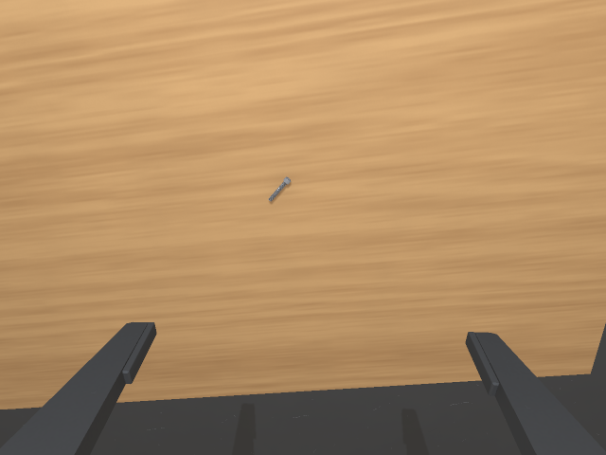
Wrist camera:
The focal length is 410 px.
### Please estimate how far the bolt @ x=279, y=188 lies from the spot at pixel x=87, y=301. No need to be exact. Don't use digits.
Twenty centimetres.

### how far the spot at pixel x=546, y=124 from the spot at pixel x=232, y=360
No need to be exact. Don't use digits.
Thirty-one centimetres.

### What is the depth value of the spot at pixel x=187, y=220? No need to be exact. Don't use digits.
Thirty centimetres.

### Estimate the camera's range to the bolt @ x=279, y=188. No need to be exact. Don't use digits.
Twenty-eight centimetres.

